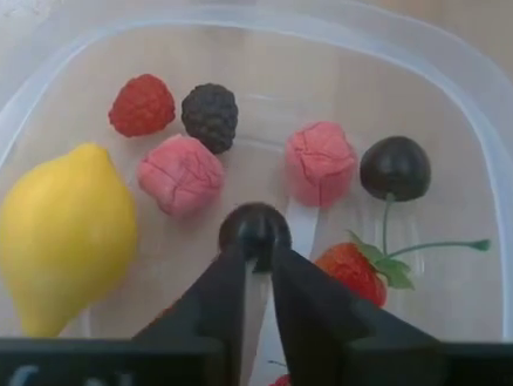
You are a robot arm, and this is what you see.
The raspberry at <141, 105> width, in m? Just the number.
0.027
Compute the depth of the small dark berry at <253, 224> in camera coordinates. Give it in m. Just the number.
0.129
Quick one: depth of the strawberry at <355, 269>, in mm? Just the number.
127
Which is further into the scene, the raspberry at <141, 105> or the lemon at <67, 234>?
raspberry
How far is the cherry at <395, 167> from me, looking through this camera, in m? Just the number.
0.140
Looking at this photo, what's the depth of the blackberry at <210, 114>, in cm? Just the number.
14.7
